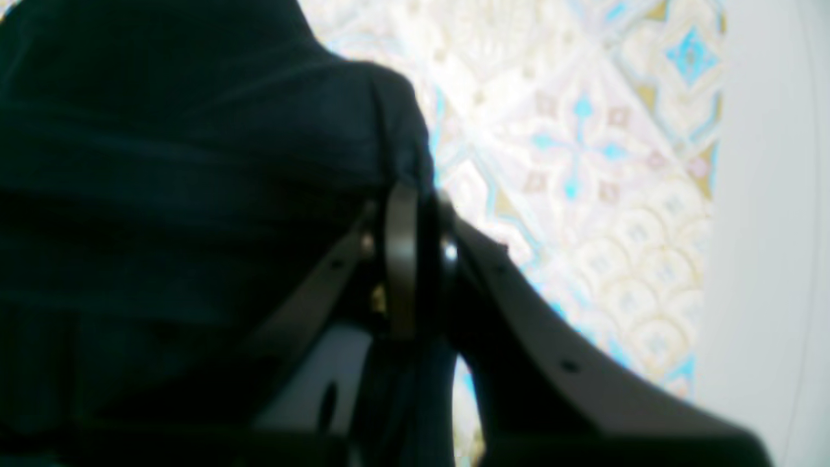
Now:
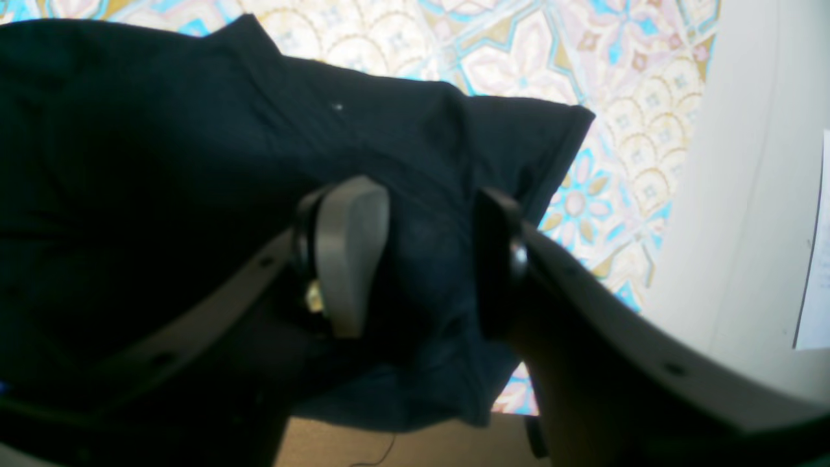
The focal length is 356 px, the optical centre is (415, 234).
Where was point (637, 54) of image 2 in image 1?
[603, 185]
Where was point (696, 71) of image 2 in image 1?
[695, 190]
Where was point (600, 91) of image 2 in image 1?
[561, 234]
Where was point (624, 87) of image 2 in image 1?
[593, 225]
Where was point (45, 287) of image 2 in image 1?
out of view
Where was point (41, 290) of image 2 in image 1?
out of view
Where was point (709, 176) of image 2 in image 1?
[744, 315]
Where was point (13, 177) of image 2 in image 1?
out of view
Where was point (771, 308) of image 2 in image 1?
out of view
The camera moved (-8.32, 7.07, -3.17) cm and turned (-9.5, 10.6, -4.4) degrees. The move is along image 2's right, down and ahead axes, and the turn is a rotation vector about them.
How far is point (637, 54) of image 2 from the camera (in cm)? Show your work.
In image 1: (603, 185)
Lens distortion: small
Without the rotation = (603, 185) rotated by (9.5, -10.6, 4.4) degrees = (535, 141)
Disparity in x = 535 − 637 = -102 px
Pixels from centre = 535 − 415 = 120 px
Depth = (focal length × move right − pixels from centre × move ahead) ÷ disparity = (356 × (-8.32) − 120 × (-3.17)) ÷ (-102) = (-2961.92 − (-380.4)) ÷ (-102) = -2581.52 ÷ (-102) = 25.3 cm
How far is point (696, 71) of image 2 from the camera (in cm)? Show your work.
In image 1: (695, 190)
Lens distortion: small
Without the rotation = (695, 190) rotated by (9.5, -10.6, 4.4) degrees = (611, 155)
Disparity in x = 611 − 696 = -85 px
Pixels from centre = 611 − 415 = 196 px
Depth = (focal length × move right − pixels from centre × move ahead) ÷ disparity = (356 × (-8.32) − 196 × (-3.17)) ÷ (-85) = (-2961.92 − (-621.32)) ÷ (-85) = -2340.6 ÷ (-85) = 27.5 cm
